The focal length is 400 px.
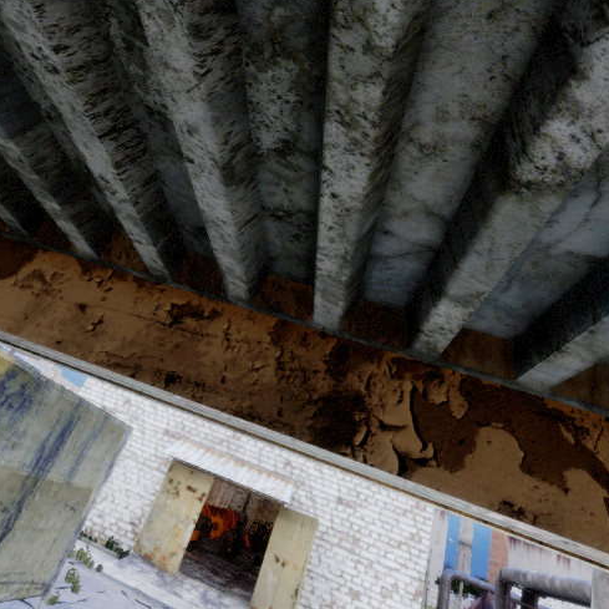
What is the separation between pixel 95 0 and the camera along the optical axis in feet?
3.78

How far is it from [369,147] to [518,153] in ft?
1.26

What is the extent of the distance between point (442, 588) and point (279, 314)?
135ft

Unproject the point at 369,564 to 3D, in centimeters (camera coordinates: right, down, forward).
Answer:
(264, 1096, 1788)

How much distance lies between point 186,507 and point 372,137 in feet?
65.2

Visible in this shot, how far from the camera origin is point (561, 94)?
2.94 ft

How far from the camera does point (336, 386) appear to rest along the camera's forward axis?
7.11 feet

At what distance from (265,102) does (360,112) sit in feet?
1.34

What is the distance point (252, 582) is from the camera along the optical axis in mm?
22858

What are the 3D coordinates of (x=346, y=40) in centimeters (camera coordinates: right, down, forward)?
(10, -62, 91)

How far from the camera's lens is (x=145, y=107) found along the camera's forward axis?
1.47 m

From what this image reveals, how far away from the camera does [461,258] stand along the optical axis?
4.76 feet

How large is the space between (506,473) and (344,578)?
1891 cm

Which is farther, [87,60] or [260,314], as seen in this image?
[260,314]

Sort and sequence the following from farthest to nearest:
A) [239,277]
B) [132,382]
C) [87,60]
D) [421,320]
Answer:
[132,382], [239,277], [421,320], [87,60]

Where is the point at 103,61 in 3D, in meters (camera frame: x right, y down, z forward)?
(-0.71, -0.86, 1.31)

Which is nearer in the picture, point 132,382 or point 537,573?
point 132,382

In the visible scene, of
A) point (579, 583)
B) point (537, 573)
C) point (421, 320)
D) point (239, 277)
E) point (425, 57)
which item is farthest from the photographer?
point (537, 573)

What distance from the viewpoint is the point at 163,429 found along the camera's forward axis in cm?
2024

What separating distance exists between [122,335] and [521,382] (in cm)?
216

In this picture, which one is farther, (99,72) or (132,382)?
(132,382)

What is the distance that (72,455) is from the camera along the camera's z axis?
3994 millimetres

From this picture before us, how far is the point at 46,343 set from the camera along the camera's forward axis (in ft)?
7.39
